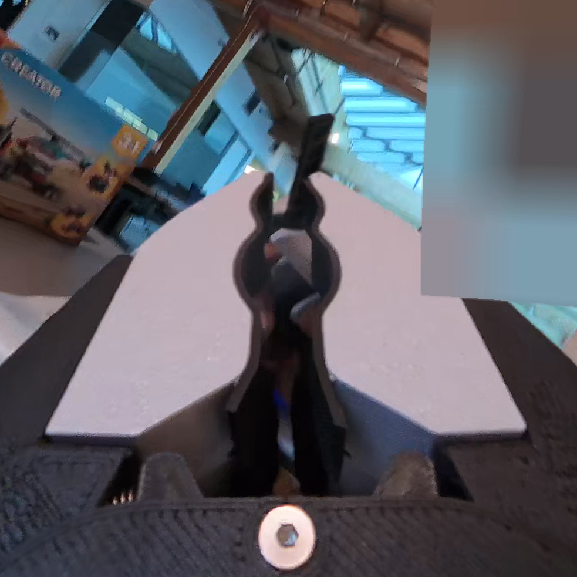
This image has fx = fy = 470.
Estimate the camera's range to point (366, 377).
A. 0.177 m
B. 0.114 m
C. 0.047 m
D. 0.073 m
D

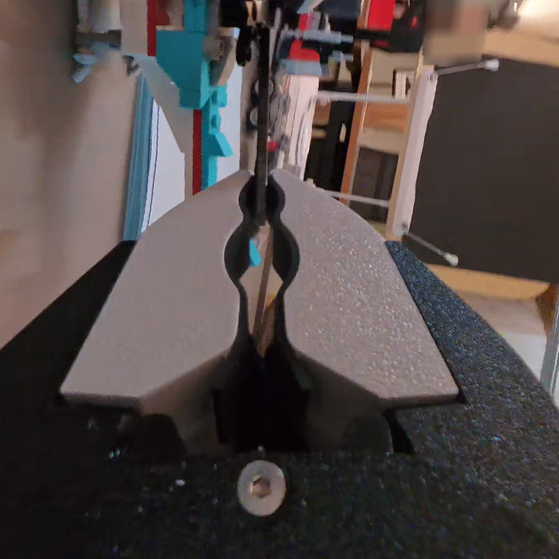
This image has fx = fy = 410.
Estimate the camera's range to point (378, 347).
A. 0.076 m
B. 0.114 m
A

